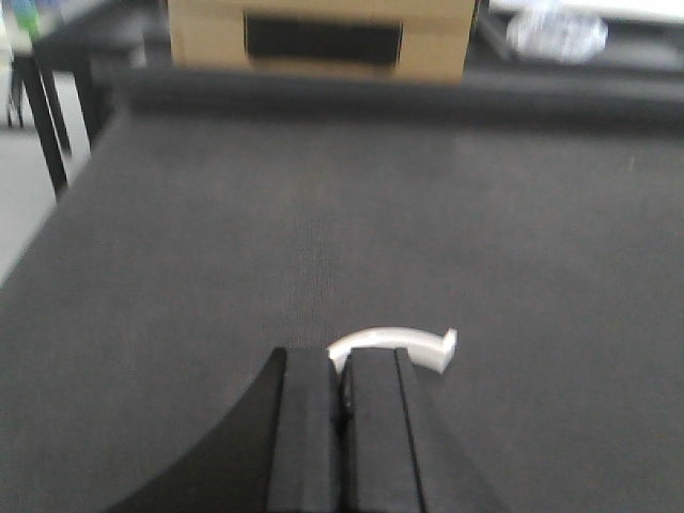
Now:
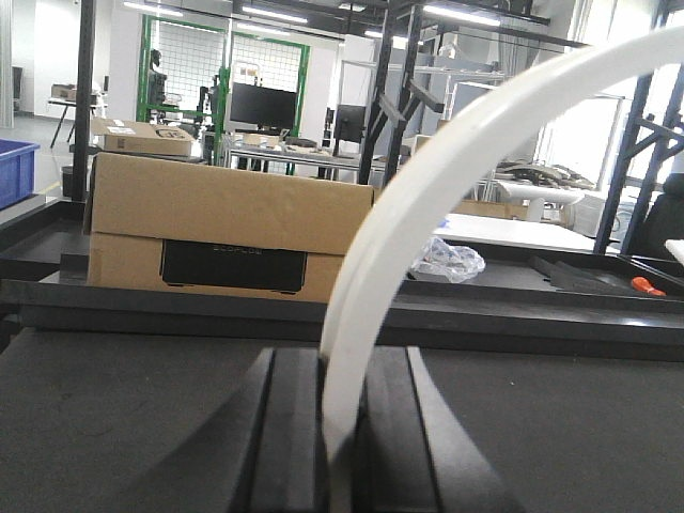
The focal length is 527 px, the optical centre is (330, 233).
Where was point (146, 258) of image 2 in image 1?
[229, 30]
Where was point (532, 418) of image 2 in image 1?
[646, 207]
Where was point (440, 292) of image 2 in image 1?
[551, 71]
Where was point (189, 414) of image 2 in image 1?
[285, 193]
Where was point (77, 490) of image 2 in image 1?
[188, 255]
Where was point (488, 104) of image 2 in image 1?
out of view
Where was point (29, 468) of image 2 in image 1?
[143, 236]
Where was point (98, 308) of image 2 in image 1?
[186, 88]
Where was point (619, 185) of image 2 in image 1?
out of view
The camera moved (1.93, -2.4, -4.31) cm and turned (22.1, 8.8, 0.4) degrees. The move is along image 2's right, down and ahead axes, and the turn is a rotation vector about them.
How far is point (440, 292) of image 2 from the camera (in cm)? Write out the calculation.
Same point in image 1: (551, 71)
Lens distortion: small
With the camera's turn undone = (551, 71) rotated by (-22.1, -8.8, -0.4) degrees = (453, 281)
Disparity in x = 453 - 440 = 13 px
Pixels from centre = 453 - 330 = 123 px
Depth = (focal length * move right - pixels from centre * move ahead) / disparity = (527 * 1.93 - 123 * (-4.31)) / 13 = (1017.11 - (-530.13)) / 13 = 1547.24 / 13 = 119.0 cm
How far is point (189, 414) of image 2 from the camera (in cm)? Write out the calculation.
Same point in image 1: (285, 193)
Lens distortion: small
With the camera's turn undone = (285, 193) rotated by (-22.1, -8.8, -0.4) degrees = (197, 405)
Disparity in y = 405 - 414 = -9 px, too small to triangulate
Depth ≈ 67.9 cm
